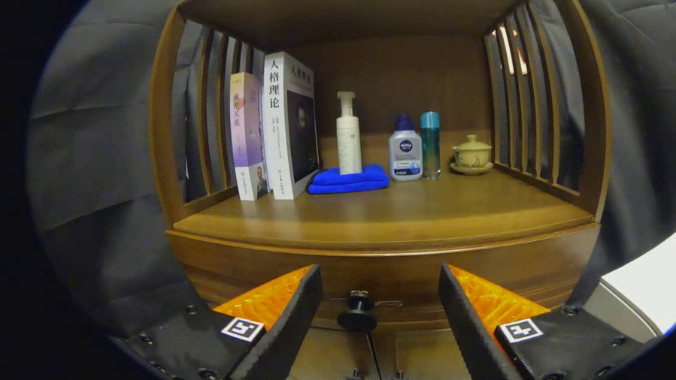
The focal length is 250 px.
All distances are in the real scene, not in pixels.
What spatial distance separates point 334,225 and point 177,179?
24.3 cm

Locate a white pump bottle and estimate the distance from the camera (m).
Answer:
(349, 137), 0.451 m

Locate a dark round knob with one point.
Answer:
[356, 312]

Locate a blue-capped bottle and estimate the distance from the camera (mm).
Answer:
(404,150), 419 mm

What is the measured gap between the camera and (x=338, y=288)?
0.755 feet

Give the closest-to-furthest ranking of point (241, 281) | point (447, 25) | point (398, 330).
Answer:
1. point (398, 330)
2. point (241, 281)
3. point (447, 25)

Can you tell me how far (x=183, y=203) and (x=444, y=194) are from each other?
39.0 centimetres

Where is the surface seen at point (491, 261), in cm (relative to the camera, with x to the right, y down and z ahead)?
(13.7, 8.1, 18.7)

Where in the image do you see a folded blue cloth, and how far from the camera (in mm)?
[349,179], 406 mm

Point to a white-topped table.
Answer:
(659,279)

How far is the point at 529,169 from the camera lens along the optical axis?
0.32 m

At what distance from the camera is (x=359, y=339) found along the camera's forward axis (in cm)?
22.3

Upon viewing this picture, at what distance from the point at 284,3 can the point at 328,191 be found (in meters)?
0.37

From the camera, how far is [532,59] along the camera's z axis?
0.23 metres

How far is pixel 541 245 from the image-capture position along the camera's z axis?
171 mm

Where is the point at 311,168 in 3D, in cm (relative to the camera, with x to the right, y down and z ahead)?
(-5.3, -4.7, 48.3)

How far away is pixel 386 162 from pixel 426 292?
0.37 metres

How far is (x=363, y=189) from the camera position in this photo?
40.1cm

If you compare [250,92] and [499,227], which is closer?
[499,227]

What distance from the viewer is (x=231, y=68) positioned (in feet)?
1.31

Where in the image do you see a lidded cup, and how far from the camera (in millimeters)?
[472,154], 396 millimeters

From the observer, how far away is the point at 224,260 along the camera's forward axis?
0.26 m
